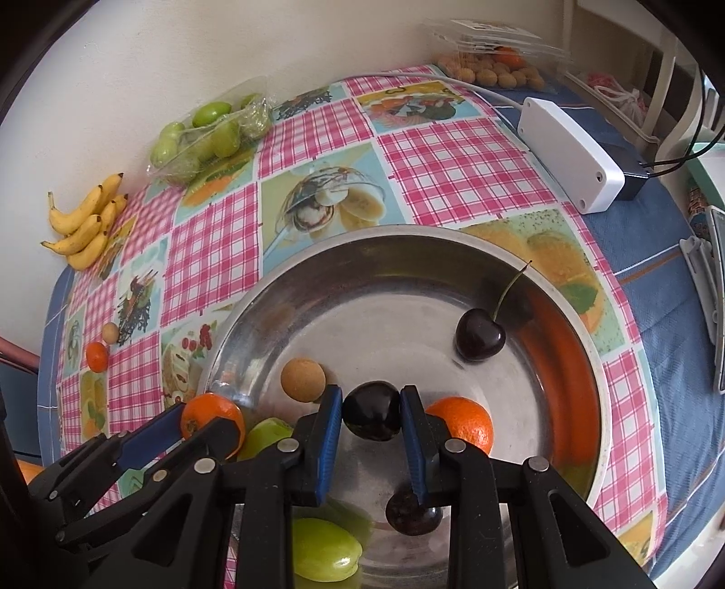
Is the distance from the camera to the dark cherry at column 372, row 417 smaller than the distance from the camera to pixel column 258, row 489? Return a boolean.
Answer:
False
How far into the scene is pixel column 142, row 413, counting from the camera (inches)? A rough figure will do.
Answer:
Its depth is about 8in.
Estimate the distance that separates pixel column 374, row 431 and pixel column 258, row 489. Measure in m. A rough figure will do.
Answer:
Estimated: 0.07m.
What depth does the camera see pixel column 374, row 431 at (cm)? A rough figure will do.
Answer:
Somewhere near 12cm.
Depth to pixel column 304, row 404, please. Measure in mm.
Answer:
Approximately 164mm.
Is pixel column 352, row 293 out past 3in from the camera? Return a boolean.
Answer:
True
